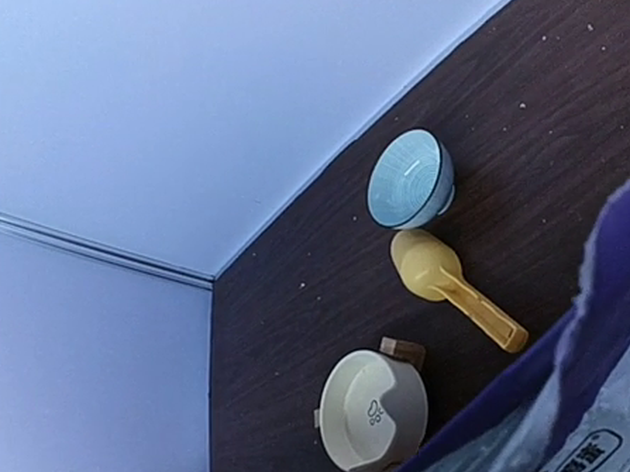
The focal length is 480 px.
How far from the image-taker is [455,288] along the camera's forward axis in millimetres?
447

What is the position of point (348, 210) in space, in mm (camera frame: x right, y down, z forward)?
(47, -36, 671)

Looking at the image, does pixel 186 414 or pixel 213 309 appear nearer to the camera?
pixel 186 414

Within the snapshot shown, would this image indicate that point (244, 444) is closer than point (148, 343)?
Yes

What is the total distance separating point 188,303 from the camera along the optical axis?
1070mm

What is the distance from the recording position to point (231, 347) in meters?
0.877

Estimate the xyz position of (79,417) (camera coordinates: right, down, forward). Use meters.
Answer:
(-0.458, 0.339, 0.799)

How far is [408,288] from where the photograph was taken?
48.4 cm

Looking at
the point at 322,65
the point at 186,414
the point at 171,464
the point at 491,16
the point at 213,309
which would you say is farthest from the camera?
the point at 213,309

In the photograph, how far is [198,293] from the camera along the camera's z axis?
109.8cm

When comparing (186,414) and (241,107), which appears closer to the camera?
(241,107)

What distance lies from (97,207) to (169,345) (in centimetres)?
32.9

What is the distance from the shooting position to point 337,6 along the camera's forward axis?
565 millimetres

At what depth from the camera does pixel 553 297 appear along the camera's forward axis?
36.6 centimetres

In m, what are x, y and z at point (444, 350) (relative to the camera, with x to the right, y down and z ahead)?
(0.127, 0.113, 0.453)

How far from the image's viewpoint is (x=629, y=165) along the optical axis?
33.4 centimetres

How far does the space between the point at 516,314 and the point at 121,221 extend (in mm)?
784

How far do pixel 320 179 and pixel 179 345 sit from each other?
50.4 cm

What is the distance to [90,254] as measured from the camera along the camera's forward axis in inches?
38.11

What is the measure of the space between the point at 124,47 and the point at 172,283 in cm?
60.0

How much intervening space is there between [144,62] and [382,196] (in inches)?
15.37

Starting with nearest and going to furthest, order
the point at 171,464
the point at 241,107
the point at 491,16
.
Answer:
1. the point at 491,16
2. the point at 241,107
3. the point at 171,464

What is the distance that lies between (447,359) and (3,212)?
919 mm
